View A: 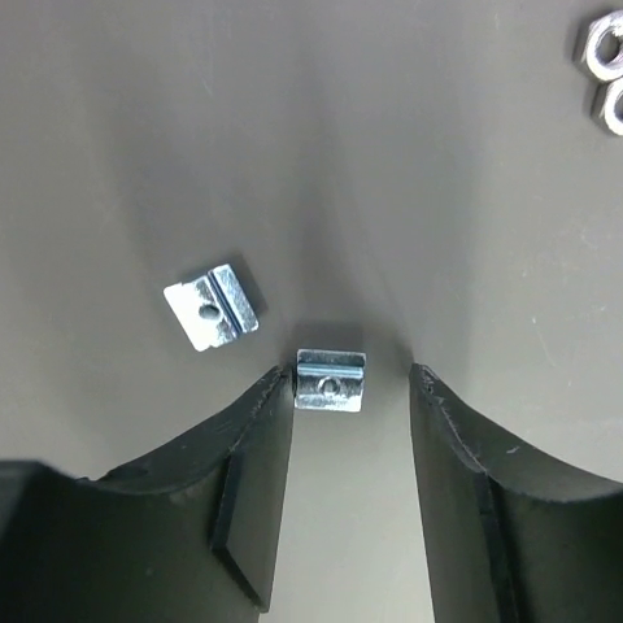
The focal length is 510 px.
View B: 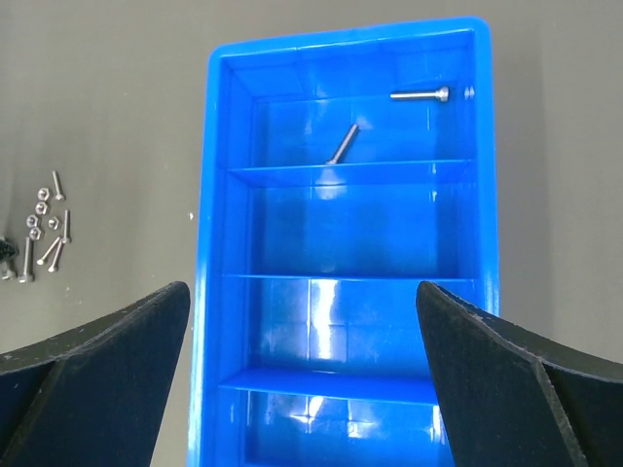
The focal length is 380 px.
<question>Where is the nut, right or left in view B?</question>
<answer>Left</answer>
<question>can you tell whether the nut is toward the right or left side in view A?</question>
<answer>Right</answer>
